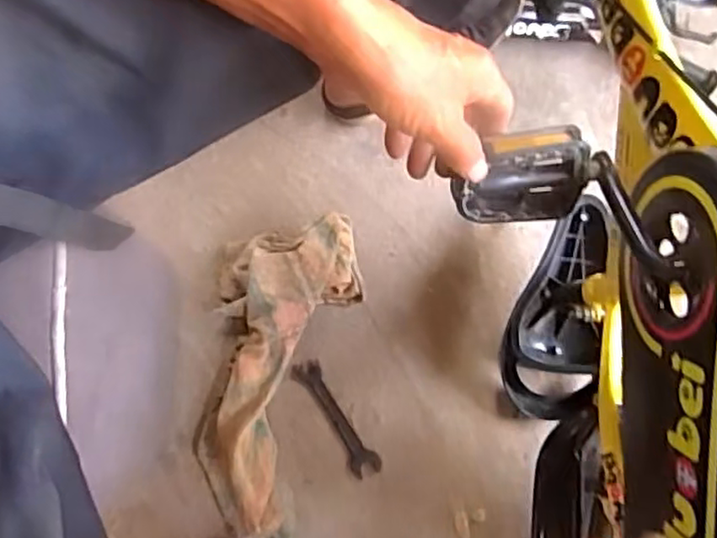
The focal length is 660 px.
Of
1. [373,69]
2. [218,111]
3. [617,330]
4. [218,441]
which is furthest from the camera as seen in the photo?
[218,441]

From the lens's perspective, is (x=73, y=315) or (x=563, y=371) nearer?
(x=73, y=315)

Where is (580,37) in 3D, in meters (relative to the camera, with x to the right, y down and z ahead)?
(0.269, -0.280, 0.791)

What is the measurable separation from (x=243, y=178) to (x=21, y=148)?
411 millimetres

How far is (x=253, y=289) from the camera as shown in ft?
2.366

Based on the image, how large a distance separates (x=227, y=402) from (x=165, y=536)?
16.2 cm

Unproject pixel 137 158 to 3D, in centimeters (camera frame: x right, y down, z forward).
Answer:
(-14.6, -7.3, 43.3)

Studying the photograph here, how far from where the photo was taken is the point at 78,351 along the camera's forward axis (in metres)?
0.472

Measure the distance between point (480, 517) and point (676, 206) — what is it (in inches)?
18.53

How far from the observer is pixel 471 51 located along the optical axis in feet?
1.171

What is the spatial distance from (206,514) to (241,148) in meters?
0.418

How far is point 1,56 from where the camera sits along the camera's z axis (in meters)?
0.354

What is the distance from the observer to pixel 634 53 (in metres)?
0.509

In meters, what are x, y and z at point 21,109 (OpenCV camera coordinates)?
(-0.197, -0.094, 0.379)

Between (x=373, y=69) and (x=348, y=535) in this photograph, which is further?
(x=348, y=535)

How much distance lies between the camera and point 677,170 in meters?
0.391

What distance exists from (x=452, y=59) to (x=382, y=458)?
1.700 feet

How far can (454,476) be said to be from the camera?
0.759 meters

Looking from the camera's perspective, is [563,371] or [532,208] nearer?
[532,208]

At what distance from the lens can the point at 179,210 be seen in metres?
0.784

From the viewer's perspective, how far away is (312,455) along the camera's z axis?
75.5 centimetres

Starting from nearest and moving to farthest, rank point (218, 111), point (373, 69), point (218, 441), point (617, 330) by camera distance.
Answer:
1. point (373, 69)
2. point (218, 111)
3. point (617, 330)
4. point (218, 441)

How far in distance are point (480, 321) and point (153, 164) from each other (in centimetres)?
44.9
